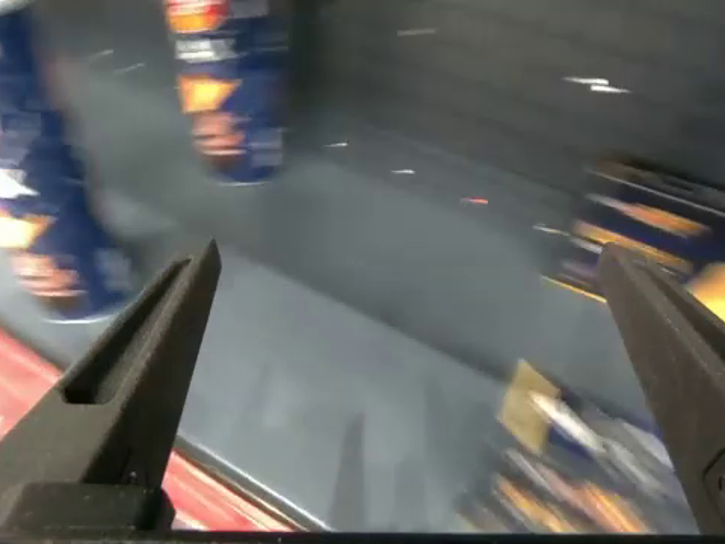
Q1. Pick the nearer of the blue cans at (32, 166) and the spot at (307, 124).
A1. The blue cans at (32, 166).

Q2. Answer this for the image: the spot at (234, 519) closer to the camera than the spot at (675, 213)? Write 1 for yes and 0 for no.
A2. 1

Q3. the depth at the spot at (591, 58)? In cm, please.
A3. 34.3 cm.

